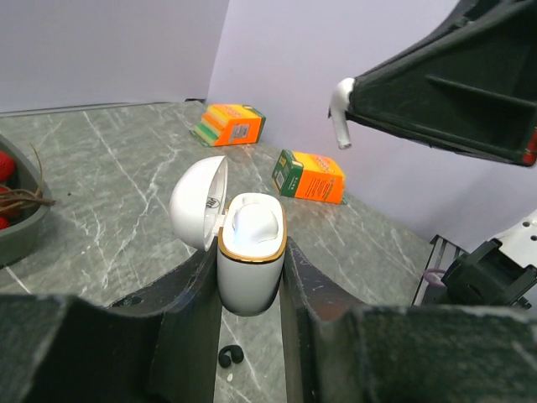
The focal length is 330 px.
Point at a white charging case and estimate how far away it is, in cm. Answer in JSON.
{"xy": [248, 269], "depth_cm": 10.5}
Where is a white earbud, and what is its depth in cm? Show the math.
Pixel: (254, 220)
Opposite edges: (233, 226), (277, 224)
Size in pixels = sqrt((277 - 233)^2 + (226 - 224)^2) = 44 px
Actual size ≈ 1.5 cm
Depth = focal length * actual size / size in pixels = 330 * 1.5 / 44 = 11.2 cm
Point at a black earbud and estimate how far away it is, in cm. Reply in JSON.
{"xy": [237, 356], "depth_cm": 34.4}
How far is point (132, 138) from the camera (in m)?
0.641
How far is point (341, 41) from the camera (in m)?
0.704
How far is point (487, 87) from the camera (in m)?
0.143
